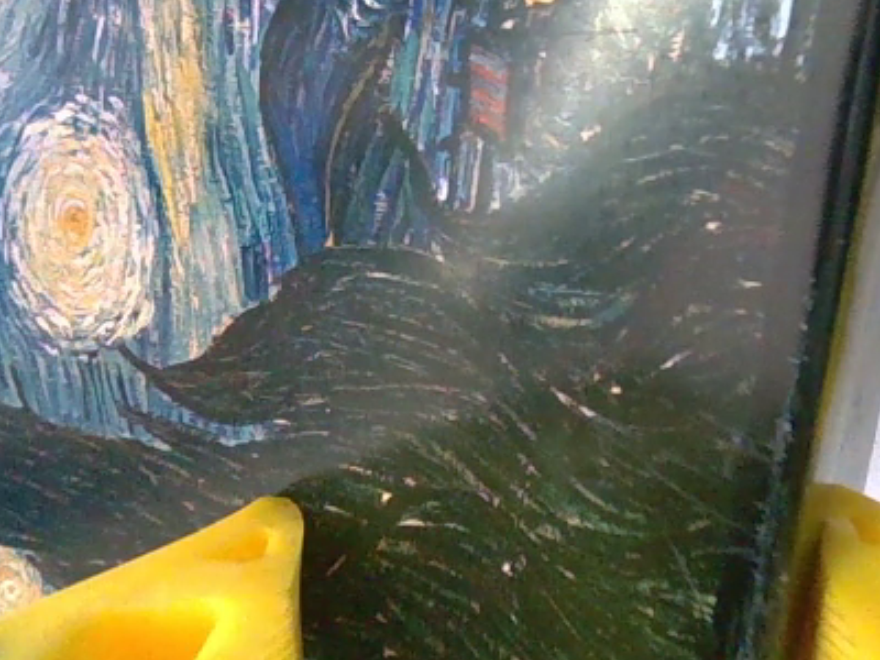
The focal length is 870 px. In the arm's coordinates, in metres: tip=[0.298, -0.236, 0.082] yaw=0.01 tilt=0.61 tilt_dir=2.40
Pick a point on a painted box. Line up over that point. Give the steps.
Painted box: pixel (388, 144)
Going straight down, the gripper lands at: (556, 549)
Offset right in the picture ≈ -0.008 m
Offset up in the picture ≈ 0.043 m
Picture right, in the arm's axes = (cos(yaw), sin(yaw)) = (cos(0.01), sin(0.01)) = (1.000, 0.010)
Picture up, in the arm's axes = (-sin(yaw), cos(yaw)) = (-0.010, 1.000)
Move = offset right × picture right + offset up × picture up = -0.008 × (1.000, 0.010) + 0.043 × (-0.010, 1.000) = (-0.008, 0.043) m
New position = tip + move = (0.298, -0.236) + (-0.008, 0.043) = (0.290, -0.193) m
Length of the move = √((-0.008)² + 0.043²) = 0.044 m
Lined up already (within 0.02 m)? 0.044 ≥ 0.02, so no
